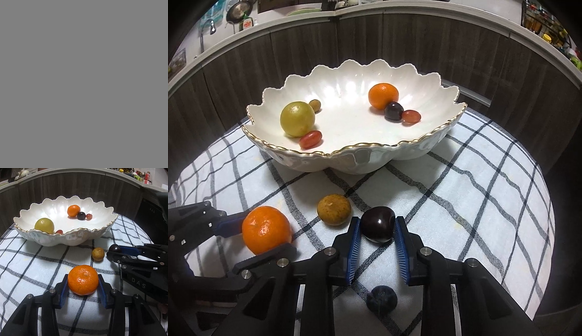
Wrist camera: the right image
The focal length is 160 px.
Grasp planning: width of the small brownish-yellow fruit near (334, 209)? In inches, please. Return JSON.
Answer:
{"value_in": 1.0}
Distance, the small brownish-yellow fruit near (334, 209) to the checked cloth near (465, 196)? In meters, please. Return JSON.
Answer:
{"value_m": 0.127}
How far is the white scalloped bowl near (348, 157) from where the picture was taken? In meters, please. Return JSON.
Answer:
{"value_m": 0.099}
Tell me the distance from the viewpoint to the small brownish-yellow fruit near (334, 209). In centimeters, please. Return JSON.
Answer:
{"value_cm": 11.7}
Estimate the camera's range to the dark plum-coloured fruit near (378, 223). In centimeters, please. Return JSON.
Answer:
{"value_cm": 10.9}
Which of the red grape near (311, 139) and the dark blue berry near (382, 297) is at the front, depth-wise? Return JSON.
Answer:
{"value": "dark blue berry"}
